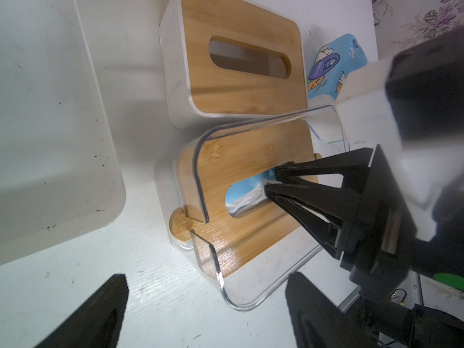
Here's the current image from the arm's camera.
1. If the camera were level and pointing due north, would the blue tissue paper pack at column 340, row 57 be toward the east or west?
east
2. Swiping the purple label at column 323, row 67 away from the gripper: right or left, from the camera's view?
right
